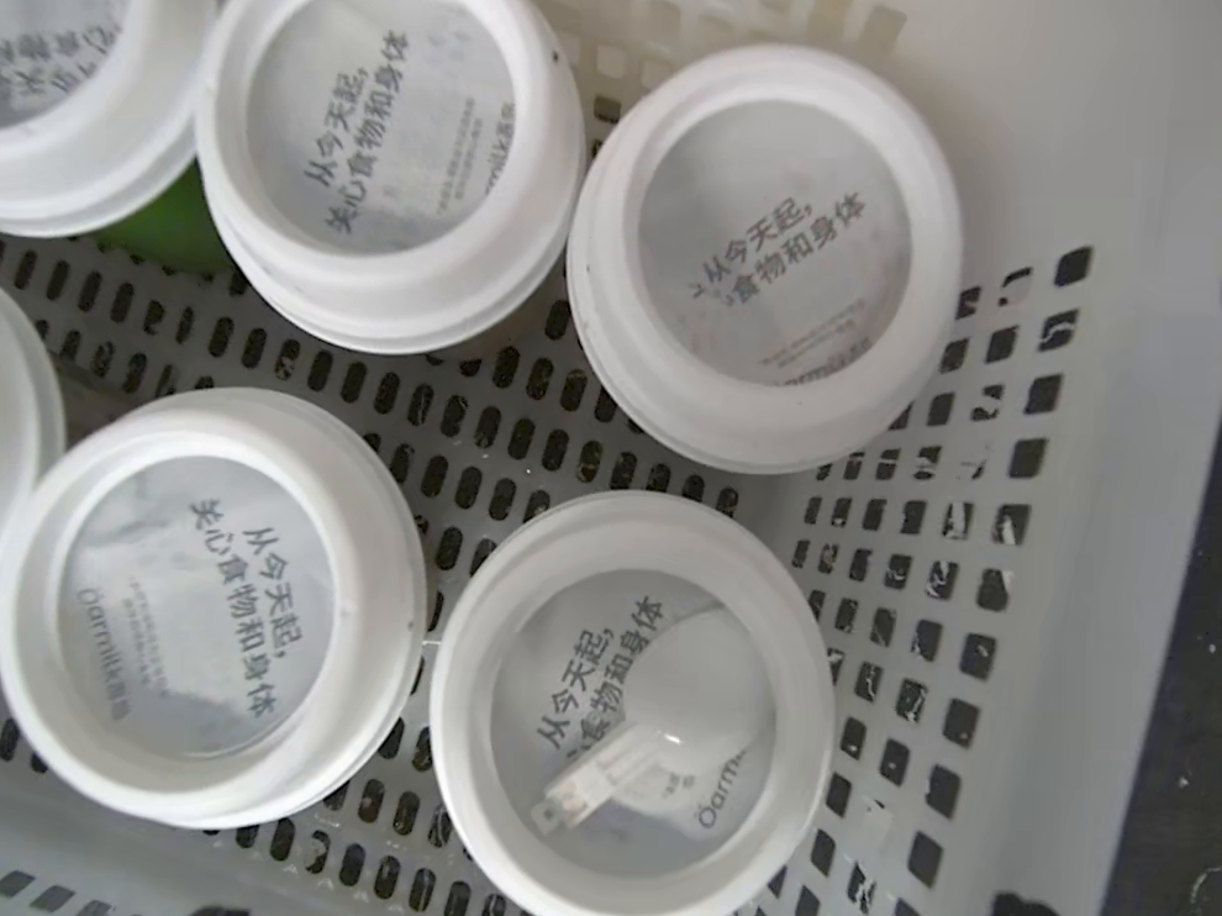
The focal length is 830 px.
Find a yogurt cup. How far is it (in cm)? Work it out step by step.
Location: (770, 225)
Opposite edges: (573, 222), (956, 295)
Size in the image = √((956 − 573)² + (295 − 222)²) = 390 px
Actual size ≈ 6.9 cm
Depth = focal length × actual size / size in the image = 830 × 6.9 / 390 = 14.7 cm
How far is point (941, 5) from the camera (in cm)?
14.7
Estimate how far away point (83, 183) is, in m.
0.155
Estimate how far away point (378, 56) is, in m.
0.152
